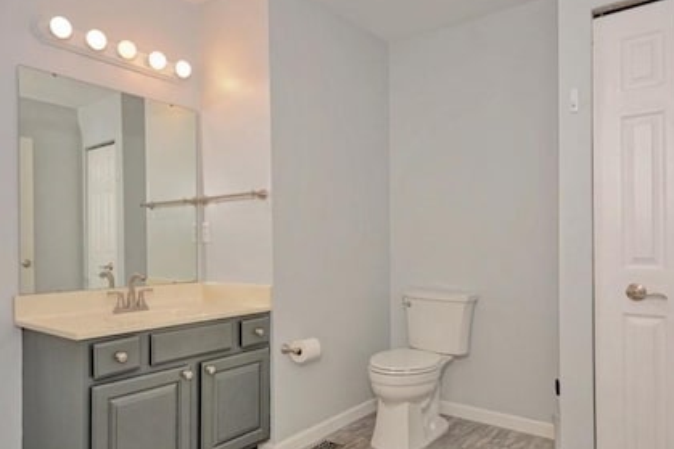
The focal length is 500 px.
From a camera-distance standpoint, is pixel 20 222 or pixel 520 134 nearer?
pixel 20 222

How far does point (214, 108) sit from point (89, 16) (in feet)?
2.41

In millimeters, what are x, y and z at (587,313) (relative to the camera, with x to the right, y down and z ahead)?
(1041, 370, 2061)

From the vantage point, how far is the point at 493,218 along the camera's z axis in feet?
9.84

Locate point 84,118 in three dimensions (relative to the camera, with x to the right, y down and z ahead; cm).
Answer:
(-121, -51, 239)

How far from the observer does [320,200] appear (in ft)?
9.39

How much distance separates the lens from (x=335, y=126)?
298 centimetres

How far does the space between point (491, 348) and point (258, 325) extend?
4.75ft

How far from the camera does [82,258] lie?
235cm

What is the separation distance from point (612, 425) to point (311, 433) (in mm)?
1481

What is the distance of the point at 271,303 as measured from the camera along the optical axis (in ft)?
8.32

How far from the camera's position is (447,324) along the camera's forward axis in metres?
2.97

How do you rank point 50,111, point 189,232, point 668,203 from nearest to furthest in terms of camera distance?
point 668,203, point 50,111, point 189,232

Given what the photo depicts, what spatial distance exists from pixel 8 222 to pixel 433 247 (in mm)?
2317

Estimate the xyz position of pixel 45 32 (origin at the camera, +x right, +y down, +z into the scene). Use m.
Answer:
(-1.30, -0.85, 2.24)

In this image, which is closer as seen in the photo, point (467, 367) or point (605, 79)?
point (605, 79)

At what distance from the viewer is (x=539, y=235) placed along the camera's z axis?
2833 millimetres

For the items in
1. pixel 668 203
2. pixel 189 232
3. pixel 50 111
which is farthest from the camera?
pixel 189 232

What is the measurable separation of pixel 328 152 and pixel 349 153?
204mm

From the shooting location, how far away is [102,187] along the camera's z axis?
2.46 meters

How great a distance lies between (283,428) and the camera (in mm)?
2554

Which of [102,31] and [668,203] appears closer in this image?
[668,203]

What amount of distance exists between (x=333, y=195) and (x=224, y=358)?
114cm
